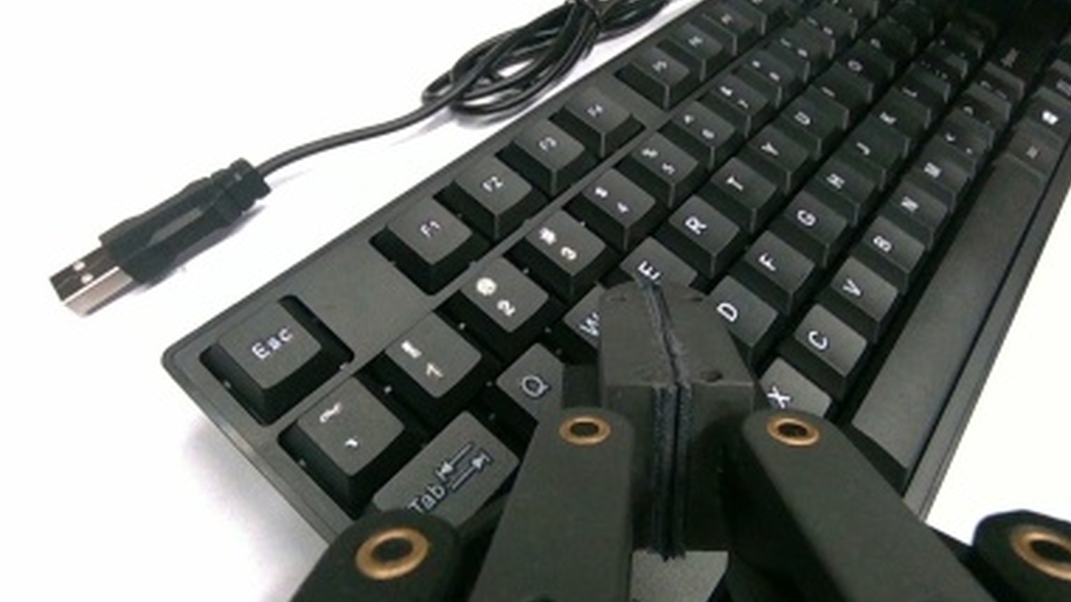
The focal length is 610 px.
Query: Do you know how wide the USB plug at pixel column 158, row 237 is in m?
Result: 0.013
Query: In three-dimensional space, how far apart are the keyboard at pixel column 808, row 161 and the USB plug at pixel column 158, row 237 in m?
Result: 0.157
